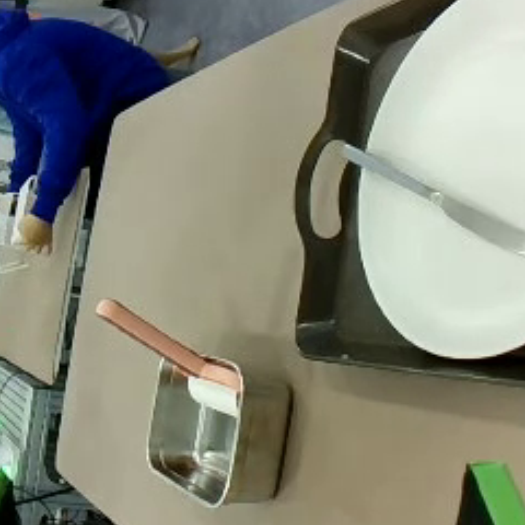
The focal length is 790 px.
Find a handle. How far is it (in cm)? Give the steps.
Position in the image: (191, 362)
Endpoints: (97, 305), (238, 389)
Apparent size = √((238 - 97)² + (389 - 305)²) = 164 px
Actual size ≈ 14.1 cm
Depth = focal length · actual size / apparent size = 790 · 14.1 / 164 = 67.9 cm
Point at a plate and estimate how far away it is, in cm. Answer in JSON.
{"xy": [473, 110], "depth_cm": 52.8}
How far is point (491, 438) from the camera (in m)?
0.48
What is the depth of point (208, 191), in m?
0.92
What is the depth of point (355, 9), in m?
0.70
